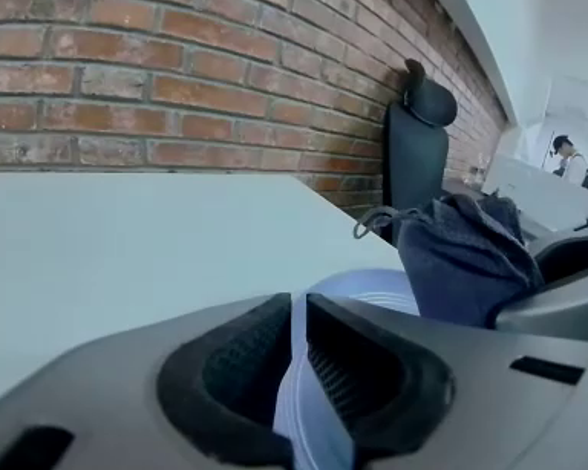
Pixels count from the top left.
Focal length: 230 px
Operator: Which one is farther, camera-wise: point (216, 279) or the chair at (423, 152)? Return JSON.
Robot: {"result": "chair at (423, 152)"}
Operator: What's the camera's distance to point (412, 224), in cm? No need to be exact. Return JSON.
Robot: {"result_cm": 12}
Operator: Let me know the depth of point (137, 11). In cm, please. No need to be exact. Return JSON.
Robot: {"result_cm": 22}
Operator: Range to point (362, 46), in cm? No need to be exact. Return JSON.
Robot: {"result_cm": 47}
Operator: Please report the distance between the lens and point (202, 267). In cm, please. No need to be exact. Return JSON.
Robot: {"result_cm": 25}
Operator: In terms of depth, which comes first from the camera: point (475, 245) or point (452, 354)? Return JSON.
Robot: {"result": "point (452, 354)"}
